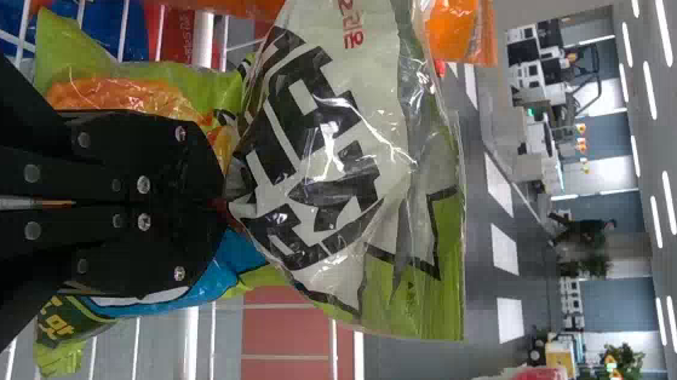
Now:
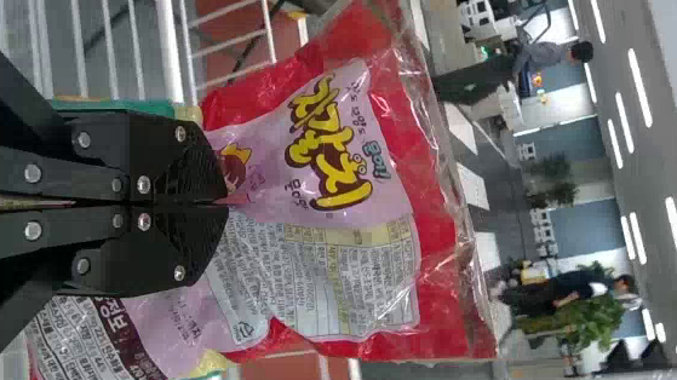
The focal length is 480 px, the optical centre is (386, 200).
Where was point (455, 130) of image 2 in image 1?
[493, 189]
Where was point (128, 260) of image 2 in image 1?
on the gripper
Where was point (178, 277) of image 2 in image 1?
on the gripper
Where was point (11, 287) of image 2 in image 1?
on the gripper
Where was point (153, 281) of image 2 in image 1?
on the gripper
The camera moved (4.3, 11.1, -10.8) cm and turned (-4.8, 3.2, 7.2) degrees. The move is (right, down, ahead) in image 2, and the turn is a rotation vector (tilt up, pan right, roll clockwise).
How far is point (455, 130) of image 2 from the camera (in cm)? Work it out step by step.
In image 1: (493, 189)
Lens distortion: small
With the camera's turn undone = (493, 189) rotated by (4.8, -3.2, -7.2) degrees = (461, 137)
Disparity in y = 137 − 130 = 7 px, too small to triangulate
Depth by eye ≈ 582.1 cm
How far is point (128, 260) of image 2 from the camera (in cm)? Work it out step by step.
In image 1: it moves with the camera, so can't triangulate
Depth by eye ≈ 12.6 cm
